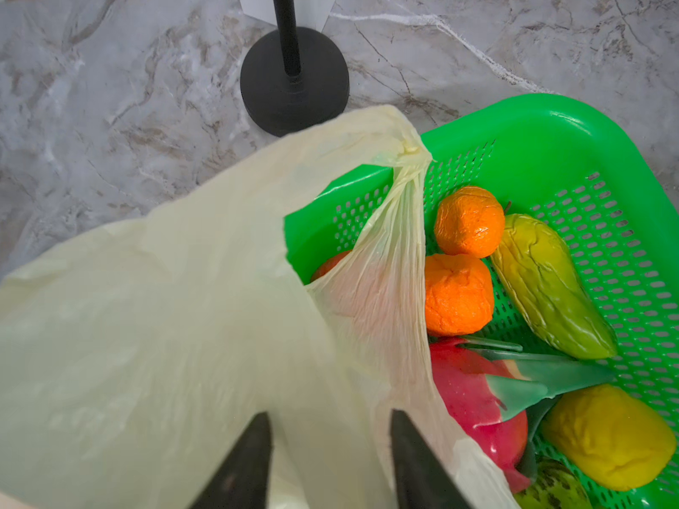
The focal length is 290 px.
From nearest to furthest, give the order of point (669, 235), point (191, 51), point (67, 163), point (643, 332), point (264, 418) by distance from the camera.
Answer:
point (264, 418)
point (669, 235)
point (643, 332)
point (67, 163)
point (191, 51)

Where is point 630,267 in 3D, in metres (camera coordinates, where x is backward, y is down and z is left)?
(-0.209, 0.009, -0.208)

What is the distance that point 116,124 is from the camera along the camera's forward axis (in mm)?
300

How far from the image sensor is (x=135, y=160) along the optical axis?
0.292m

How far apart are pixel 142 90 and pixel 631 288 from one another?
0.475 meters

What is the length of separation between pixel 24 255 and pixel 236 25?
1.027 feet

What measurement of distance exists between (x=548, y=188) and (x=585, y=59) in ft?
0.651

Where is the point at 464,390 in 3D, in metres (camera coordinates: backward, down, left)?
(-0.166, 0.075, -0.074)

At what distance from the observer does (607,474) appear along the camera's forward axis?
7.77 inches

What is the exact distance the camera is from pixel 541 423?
0.238 meters

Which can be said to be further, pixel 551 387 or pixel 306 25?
pixel 306 25

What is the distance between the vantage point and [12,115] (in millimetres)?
299

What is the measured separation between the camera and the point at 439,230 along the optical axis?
0.828 feet

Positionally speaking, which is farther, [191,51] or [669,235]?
[191,51]

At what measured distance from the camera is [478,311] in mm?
203

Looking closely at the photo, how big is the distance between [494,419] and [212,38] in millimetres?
420

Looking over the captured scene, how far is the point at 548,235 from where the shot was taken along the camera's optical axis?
0.769ft

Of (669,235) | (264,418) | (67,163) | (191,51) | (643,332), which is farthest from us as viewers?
(191,51)

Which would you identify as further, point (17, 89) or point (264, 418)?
point (17, 89)

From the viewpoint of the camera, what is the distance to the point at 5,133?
29.5cm

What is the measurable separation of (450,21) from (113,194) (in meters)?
0.403

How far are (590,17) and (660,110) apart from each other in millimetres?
122

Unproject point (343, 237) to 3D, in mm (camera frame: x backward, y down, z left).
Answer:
(-214, -11, -3)
